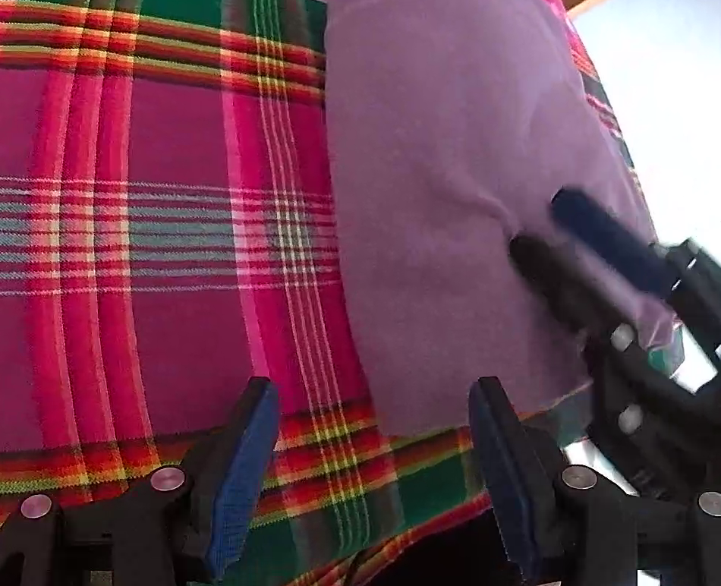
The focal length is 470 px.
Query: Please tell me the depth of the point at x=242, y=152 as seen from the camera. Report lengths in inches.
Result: Roughly 5.9 inches.
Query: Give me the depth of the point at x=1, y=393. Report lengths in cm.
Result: Roughly 8.9 centimetres.
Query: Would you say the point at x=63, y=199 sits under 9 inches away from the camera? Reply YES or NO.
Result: YES.
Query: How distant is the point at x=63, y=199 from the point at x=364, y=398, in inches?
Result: Roughly 4.4 inches.
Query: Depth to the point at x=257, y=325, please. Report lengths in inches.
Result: Roughly 5.4 inches.
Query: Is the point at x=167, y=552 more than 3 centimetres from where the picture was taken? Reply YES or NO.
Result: YES.
